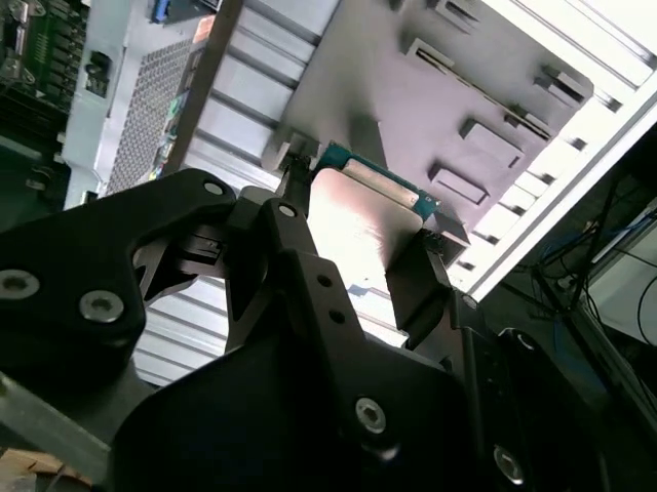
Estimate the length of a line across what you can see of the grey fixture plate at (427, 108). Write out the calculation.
True size ~ 21.6 cm
Opposite edges: (314, 55), (529, 164)
Apparent size = sqrt((529 - 314)**2 + (164 - 55)**2) = 241 px
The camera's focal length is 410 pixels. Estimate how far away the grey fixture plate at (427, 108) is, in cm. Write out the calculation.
Depth = focal length * true size / apparent size = 410 * 21.6 / 241 = 36.7 cm
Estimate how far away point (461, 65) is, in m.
0.329
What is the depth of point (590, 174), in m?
0.385
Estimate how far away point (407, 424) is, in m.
0.065
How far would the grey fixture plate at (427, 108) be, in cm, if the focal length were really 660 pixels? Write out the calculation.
Depth = focal length * true size / apparent size = 660 * 21.6 / 241 = 59.2 cm
